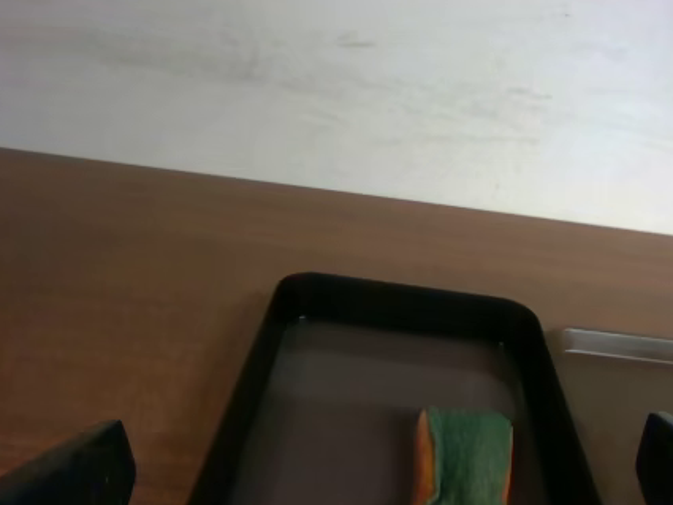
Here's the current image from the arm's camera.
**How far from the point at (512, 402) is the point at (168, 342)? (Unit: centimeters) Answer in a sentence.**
A string stretched from the point at (168, 342) to the point at (512, 402) would measure 23.9 centimetres.

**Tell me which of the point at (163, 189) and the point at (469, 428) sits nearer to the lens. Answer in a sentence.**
From the camera's viewpoint, the closer of the point at (163, 189) and the point at (469, 428) is the point at (469, 428).

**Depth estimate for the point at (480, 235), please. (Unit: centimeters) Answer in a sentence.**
The distance between the lens and the point at (480, 235) is 55.8 centimetres.

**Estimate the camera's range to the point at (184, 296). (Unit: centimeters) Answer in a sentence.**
The range from the camera to the point at (184, 296) is 41.7 centimetres.

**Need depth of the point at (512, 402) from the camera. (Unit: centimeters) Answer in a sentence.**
The point at (512, 402) appears at a camera distance of 33.3 centimetres.

